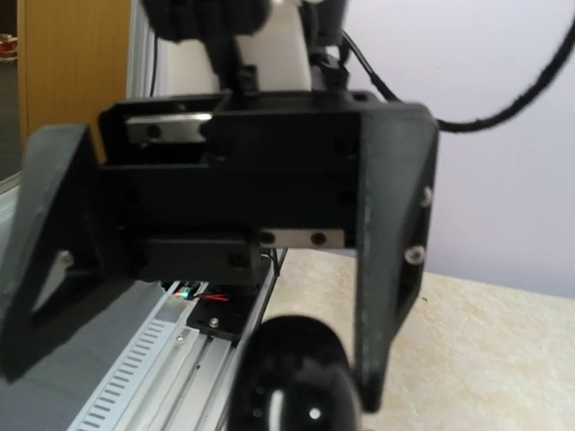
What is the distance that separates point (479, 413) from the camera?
465mm

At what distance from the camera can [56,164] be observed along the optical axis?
5.11 inches

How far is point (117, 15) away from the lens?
124.1cm

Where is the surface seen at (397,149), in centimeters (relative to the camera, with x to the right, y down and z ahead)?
(3.0, -1.7, 11.8)

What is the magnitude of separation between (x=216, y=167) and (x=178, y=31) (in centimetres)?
4.4

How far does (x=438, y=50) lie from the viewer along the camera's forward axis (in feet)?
2.153

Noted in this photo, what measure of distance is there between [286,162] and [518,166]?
684 millimetres

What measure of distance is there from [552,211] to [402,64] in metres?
0.362

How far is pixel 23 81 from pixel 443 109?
53.51 inches

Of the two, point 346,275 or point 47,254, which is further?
point 346,275

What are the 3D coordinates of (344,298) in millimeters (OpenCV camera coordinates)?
(88, 118, 648)

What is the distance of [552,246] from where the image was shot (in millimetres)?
744

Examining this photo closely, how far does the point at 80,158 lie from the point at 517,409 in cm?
53.4

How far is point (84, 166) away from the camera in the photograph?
5.57 inches

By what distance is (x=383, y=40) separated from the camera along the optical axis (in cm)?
66.7

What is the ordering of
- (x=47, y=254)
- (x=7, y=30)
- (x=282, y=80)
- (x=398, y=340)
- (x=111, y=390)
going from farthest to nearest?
(x=7, y=30)
(x=398, y=340)
(x=111, y=390)
(x=282, y=80)
(x=47, y=254)

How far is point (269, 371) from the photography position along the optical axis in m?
0.089

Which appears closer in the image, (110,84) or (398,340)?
(398,340)

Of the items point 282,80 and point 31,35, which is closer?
point 282,80

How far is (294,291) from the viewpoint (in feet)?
2.132

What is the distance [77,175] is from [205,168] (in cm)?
4.1

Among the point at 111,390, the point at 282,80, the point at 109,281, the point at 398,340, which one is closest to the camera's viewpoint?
the point at 109,281

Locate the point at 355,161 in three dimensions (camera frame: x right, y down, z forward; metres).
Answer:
(0.022, -0.017, 0.138)
